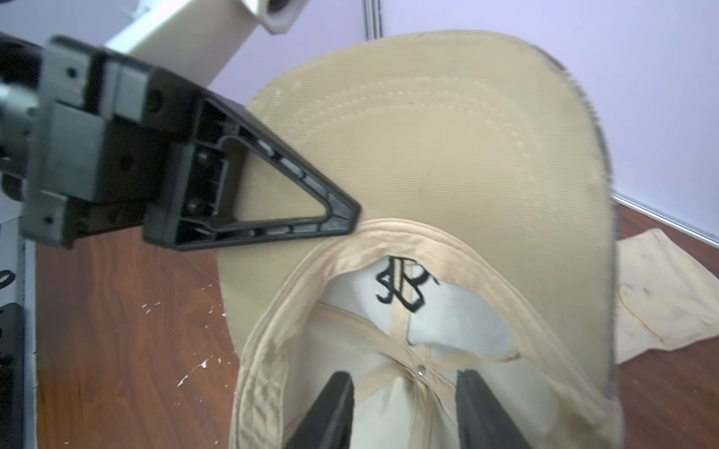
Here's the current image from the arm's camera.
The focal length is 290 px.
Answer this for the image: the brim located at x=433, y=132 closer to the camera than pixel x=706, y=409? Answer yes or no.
yes
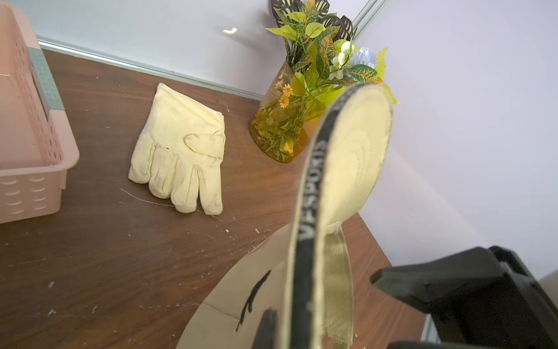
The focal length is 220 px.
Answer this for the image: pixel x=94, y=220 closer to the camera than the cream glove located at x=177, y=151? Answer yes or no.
yes
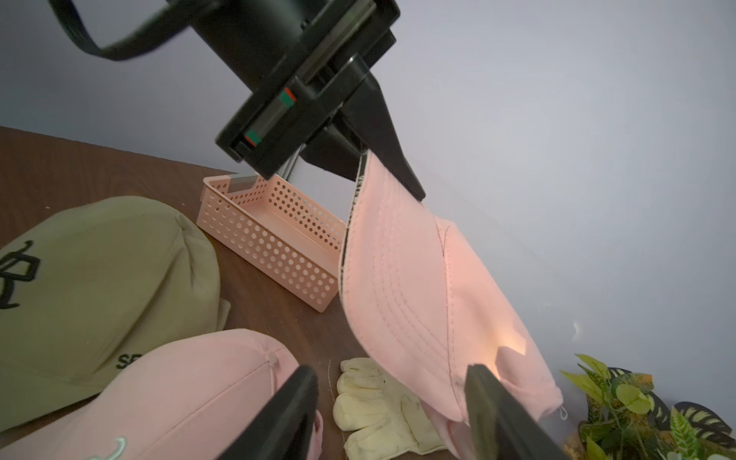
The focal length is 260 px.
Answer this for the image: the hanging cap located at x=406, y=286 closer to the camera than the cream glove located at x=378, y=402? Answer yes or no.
yes
